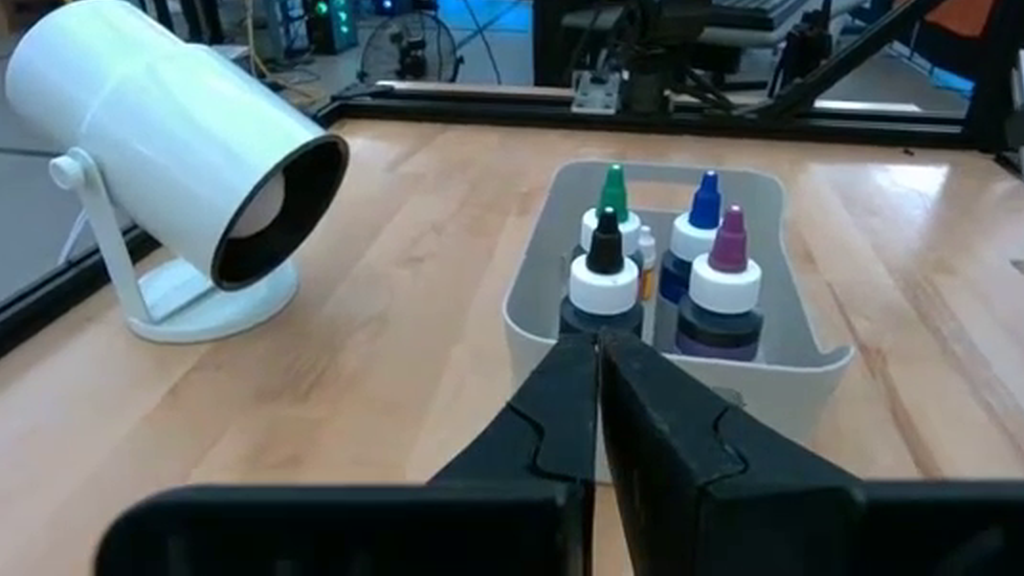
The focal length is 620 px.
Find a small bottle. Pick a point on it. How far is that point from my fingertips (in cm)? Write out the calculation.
Where the fingertips would meet: at (590, 347), depth ≈ 11.0 cm
Small bottle: at (716, 316), depth ≈ 25.3 cm
Forward = object depth − fingertip depth = 25.3 − 11.0 = 14.3 cm
Right of the fingertips ≈ 6.5 cm
Down from the fingertips ≈ 1.3 cm
Distance = √(forward² + right² + down²) = √(14.3² + 6.5² + 1.3²) = 15.8 cm
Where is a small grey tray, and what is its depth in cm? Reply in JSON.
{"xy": [781, 385], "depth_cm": 23.4}
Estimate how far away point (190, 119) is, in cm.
31.8
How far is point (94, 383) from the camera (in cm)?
34.0
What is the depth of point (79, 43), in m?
0.322
